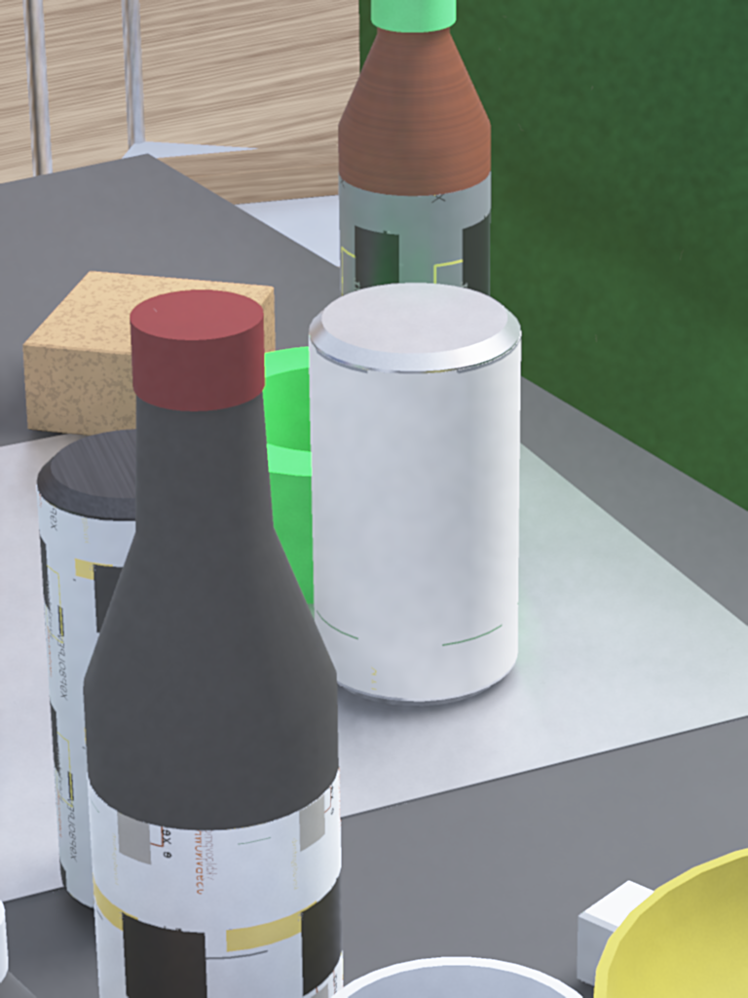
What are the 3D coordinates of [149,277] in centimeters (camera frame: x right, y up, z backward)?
(-8.9, 8.8, -126.4)

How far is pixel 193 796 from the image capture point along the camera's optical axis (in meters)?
0.733

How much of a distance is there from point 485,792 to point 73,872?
0.451 ft

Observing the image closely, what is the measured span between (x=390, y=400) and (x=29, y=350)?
0.269 meters

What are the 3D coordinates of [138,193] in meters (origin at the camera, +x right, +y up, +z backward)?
(-0.107, 0.139, -1.460)

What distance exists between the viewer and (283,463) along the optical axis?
107.6 cm

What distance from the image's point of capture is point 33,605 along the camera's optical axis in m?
1.088

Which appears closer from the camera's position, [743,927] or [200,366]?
[200,366]

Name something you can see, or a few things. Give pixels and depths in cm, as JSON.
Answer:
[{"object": "can", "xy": [416, 490], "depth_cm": 98.5}]

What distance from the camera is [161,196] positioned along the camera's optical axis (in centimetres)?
145.6

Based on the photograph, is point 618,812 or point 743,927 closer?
point 743,927

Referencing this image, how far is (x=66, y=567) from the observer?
864 millimetres

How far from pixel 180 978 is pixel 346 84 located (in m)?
3.182

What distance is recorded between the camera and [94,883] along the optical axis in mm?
769

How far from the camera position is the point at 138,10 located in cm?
275.5

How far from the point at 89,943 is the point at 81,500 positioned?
5.28 inches

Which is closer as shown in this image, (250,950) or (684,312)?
(250,950)

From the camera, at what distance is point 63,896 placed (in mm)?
925
